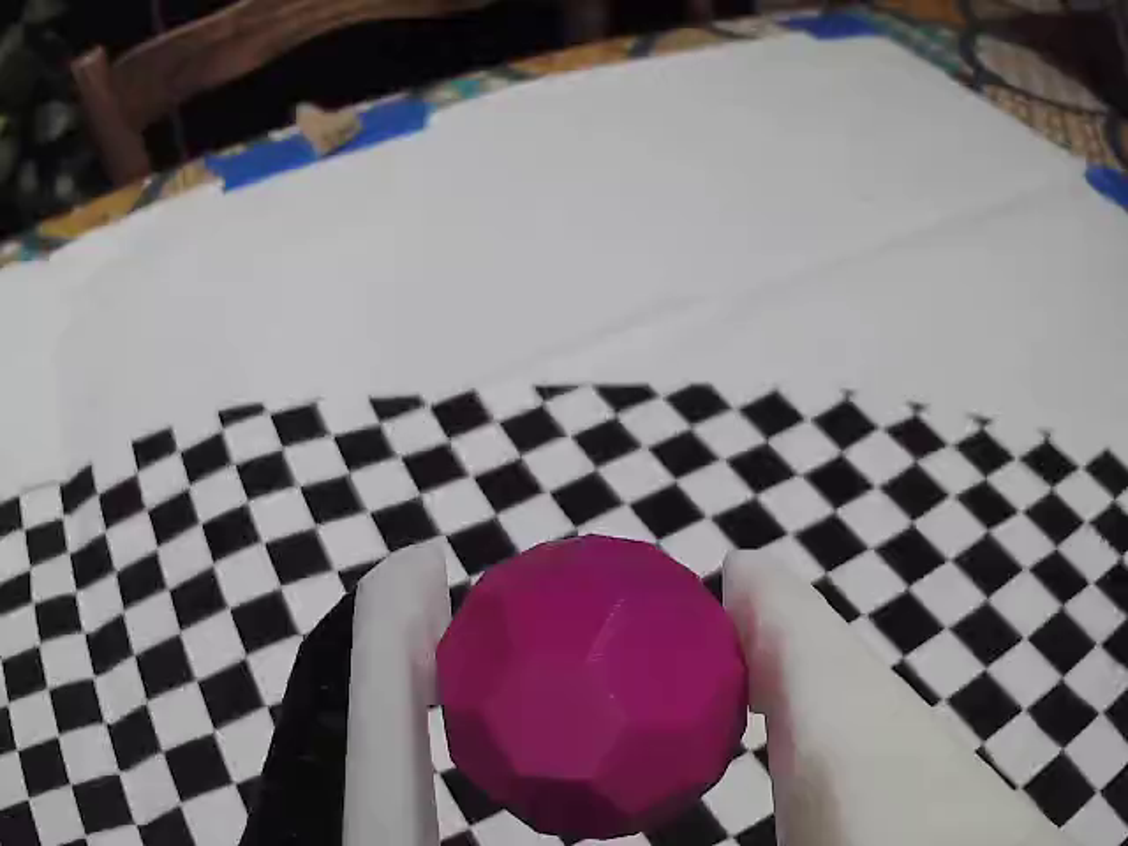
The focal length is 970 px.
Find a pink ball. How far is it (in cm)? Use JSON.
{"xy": [593, 677], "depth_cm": 9.0}
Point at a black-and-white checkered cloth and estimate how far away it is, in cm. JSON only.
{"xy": [166, 580], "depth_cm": 29.5}
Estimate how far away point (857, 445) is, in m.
0.35
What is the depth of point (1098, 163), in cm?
53.1
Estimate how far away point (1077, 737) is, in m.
0.26
